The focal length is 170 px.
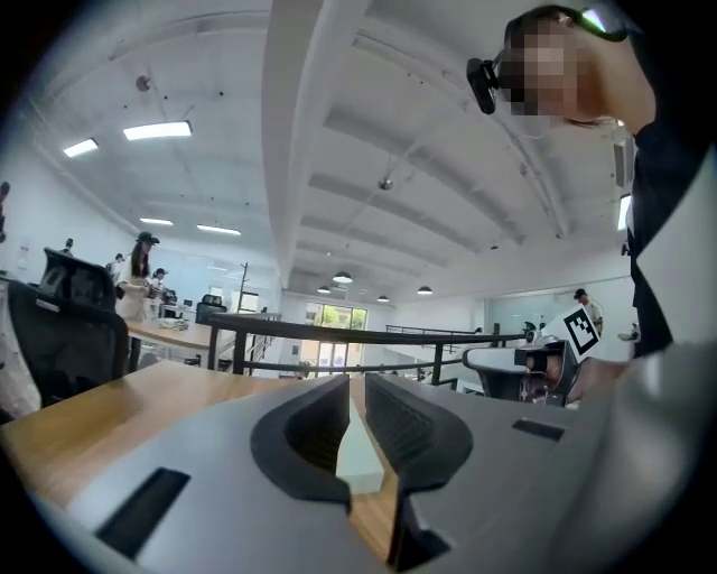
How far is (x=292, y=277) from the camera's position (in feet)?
23.999

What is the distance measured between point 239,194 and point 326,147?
276.4 cm

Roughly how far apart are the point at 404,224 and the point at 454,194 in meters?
1.814

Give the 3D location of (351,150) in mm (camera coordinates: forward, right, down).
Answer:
(2470, -109, -2409)

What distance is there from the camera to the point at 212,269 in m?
4.558

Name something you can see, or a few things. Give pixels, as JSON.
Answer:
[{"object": "box", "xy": [360, 448]}]

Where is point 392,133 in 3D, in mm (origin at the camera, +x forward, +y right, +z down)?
(2014, 533, -2357)

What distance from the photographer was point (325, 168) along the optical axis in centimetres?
292.9

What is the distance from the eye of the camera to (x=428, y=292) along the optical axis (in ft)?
18.913

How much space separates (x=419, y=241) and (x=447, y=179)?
283.6 centimetres

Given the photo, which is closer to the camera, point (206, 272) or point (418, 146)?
point (418, 146)

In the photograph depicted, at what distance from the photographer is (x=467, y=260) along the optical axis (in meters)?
5.730

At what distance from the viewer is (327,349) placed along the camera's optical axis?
8245 mm

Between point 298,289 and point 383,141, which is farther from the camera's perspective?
point 298,289

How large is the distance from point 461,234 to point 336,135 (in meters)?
4.348

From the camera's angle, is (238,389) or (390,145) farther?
(390,145)

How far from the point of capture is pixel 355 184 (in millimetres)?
3314

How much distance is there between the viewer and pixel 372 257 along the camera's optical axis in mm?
6744
